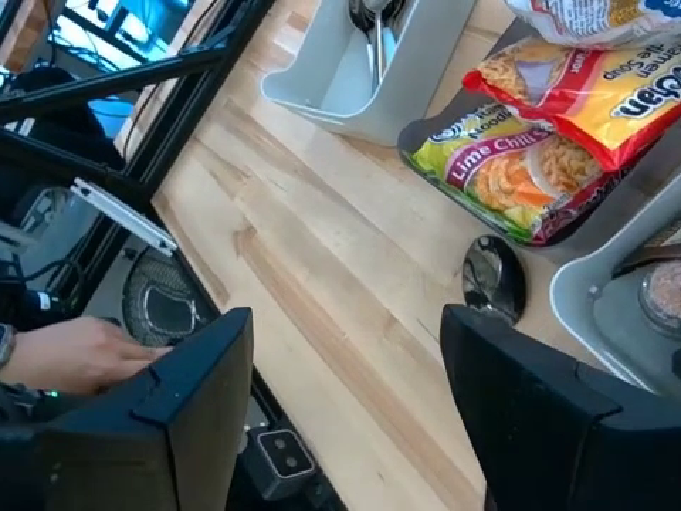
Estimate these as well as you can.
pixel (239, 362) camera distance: 9 cm
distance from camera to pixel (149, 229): 58 cm
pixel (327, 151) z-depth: 47 cm
